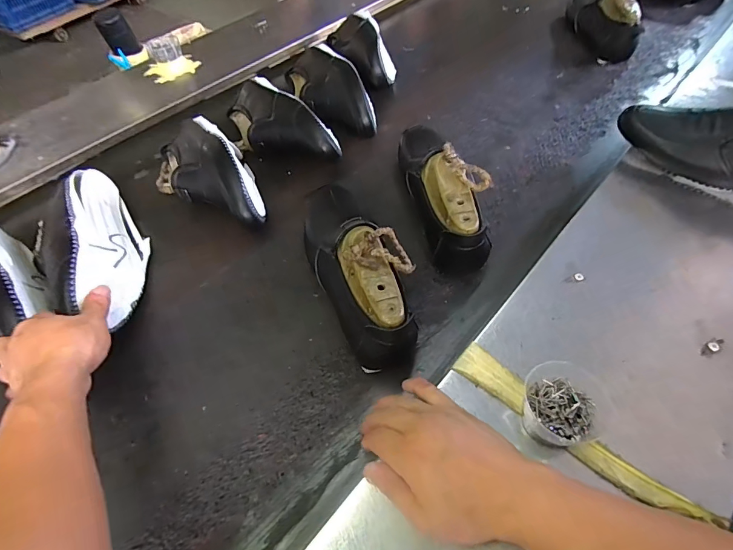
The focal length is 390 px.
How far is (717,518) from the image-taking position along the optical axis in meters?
0.29

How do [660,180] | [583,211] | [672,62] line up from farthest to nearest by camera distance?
[672,62] → [660,180] → [583,211]

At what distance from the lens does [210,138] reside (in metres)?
0.57

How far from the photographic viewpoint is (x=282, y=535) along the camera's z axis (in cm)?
33.4

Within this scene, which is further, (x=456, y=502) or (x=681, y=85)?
(x=681, y=85)

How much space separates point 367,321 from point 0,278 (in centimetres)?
40.0

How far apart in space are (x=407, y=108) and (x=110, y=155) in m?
0.55

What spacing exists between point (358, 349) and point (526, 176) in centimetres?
38.5

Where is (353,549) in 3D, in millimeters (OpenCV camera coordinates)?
(-10, 207, 293)

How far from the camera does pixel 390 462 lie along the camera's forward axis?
301mm

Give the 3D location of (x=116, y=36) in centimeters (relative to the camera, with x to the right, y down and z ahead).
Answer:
(-58.5, -55.8, 91.1)

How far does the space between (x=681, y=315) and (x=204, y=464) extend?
498mm

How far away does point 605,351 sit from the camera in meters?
0.38

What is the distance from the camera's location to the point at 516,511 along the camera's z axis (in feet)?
0.86

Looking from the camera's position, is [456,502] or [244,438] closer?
[456,502]

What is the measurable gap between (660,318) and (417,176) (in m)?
0.31

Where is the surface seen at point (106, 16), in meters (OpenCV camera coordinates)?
(-0.596, -0.595, 0.894)

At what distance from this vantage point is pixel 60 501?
235 millimetres

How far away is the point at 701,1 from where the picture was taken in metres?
0.91

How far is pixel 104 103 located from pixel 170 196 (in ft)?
1.06

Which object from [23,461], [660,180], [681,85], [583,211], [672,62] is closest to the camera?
[23,461]

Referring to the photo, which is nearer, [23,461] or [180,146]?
[23,461]

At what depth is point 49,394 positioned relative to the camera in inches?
11.41
